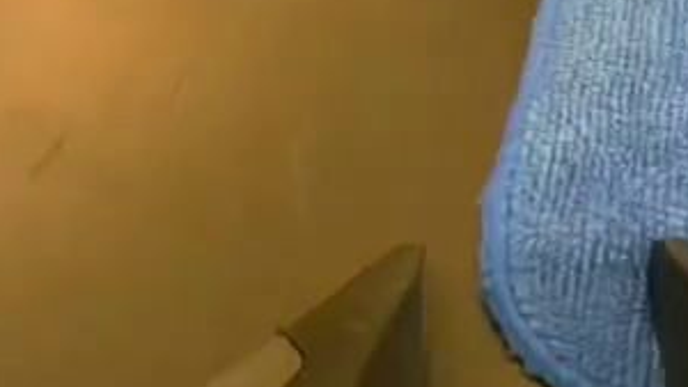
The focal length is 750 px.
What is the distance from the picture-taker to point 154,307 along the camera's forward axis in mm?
124

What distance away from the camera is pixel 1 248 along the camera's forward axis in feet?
0.438

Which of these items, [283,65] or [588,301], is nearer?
[588,301]

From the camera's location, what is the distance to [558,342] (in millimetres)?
108

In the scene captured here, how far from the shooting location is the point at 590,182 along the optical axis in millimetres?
118

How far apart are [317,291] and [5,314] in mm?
50

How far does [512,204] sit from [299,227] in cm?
3.5

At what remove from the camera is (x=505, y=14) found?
134 mm

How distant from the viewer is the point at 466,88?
0.129 metres

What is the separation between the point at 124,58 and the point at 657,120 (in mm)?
98

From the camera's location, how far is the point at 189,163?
0.134m

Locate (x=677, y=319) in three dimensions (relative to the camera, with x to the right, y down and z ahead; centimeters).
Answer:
(4.2, 1.6, 9.0)

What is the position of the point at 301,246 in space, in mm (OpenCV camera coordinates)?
(-6, 8, 123)

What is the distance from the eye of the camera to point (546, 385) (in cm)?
10.6

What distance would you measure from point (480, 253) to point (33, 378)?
0.070 metres

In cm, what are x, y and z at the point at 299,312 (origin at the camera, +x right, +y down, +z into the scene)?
(-0.6, 1.8, 11.9)

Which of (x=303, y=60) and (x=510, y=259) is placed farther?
(x=303, y=60)

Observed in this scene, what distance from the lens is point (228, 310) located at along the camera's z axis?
0.398 feet

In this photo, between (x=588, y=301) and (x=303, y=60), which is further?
(x=303, y=60)

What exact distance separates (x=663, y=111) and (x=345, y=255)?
5.9cm
